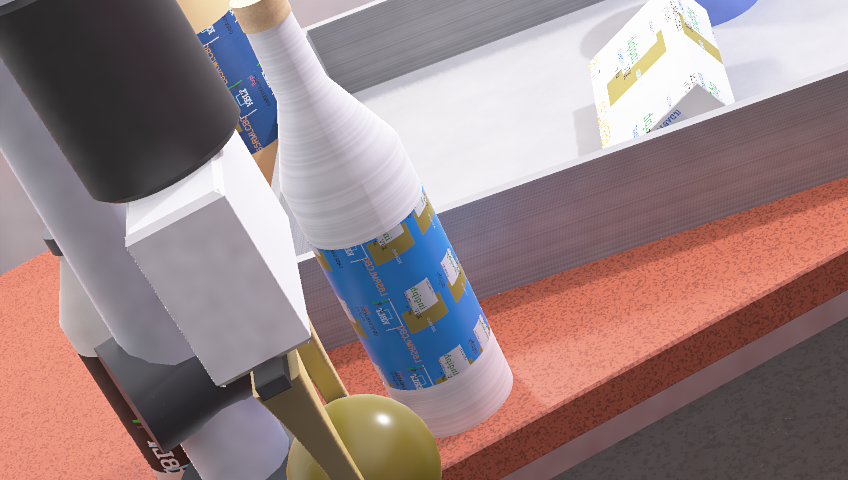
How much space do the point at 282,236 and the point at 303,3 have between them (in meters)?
1.073

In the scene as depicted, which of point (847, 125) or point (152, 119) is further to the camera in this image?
point (847, 125)

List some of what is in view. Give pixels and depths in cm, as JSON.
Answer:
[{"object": "bottle", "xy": [376, 235], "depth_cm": 97.6}]

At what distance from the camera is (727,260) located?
1086 millimetres

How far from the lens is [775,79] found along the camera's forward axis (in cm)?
124.2

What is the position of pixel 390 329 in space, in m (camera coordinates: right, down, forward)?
(-0.020, 0.053, 1.010)

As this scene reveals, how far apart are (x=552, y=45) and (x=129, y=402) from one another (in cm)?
57.8

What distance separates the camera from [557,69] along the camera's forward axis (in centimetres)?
139.6

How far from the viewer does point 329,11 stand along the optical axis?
1646mm

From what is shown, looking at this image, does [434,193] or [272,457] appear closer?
[272,457]

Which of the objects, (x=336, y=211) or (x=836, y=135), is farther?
(x=836, y=135)

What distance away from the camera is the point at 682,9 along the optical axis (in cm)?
123.4

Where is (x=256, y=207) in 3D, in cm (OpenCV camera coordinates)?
(-5.6, -1.1, 56.4)

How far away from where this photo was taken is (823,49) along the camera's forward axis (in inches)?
49.21

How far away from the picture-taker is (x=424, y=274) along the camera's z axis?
0.998 metres

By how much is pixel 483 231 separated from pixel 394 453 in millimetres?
547

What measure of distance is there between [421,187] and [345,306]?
86 mm

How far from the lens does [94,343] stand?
105.8cm
